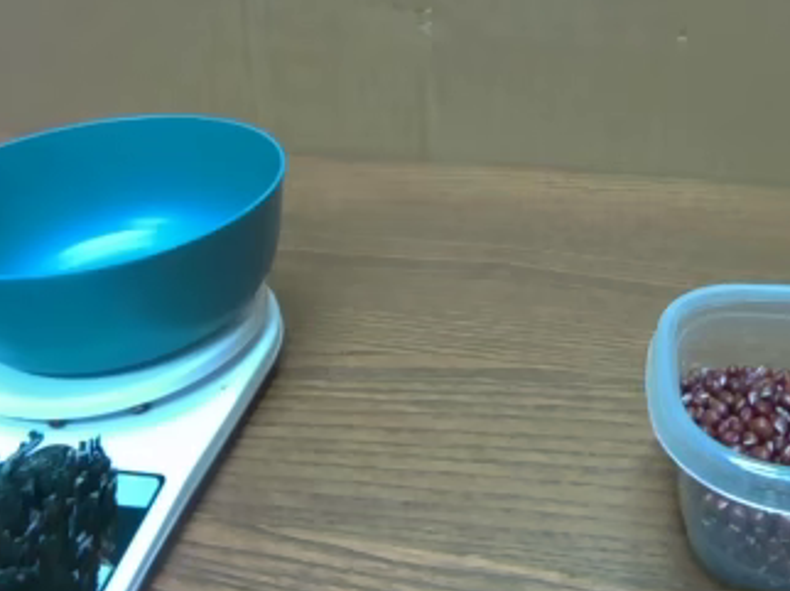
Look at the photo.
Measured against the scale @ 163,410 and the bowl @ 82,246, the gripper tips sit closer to the scale.
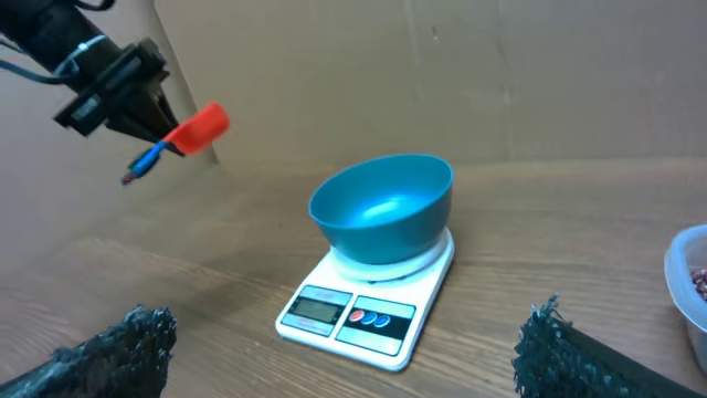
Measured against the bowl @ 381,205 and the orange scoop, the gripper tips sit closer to the orange scoop.
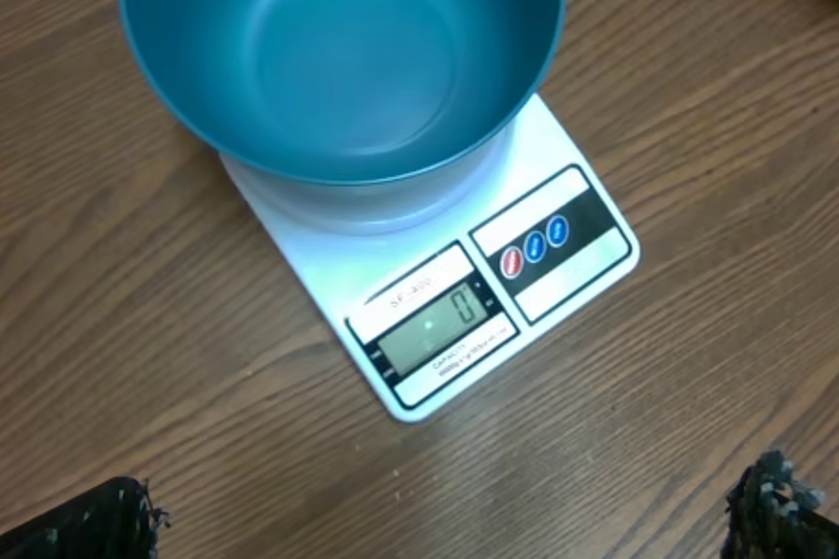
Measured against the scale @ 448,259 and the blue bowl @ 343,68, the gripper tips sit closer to the scale.
